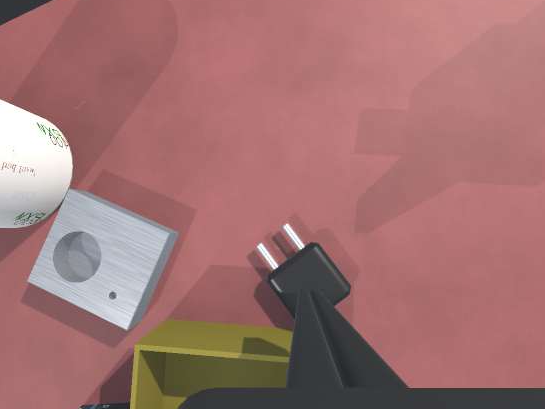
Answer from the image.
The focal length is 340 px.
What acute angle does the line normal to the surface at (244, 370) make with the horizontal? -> 90°.
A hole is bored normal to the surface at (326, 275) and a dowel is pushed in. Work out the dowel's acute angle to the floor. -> 89°.
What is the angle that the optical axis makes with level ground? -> 86°.
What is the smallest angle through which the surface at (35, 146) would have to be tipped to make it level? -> 90°.
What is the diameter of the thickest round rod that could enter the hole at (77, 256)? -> 29mm.
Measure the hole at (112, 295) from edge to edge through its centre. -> 4mm.
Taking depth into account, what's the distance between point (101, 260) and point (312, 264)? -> 120mm.
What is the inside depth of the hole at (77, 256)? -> 14mm.
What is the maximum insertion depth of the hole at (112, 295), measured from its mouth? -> 5mm.
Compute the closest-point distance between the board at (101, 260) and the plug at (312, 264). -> 49mm.
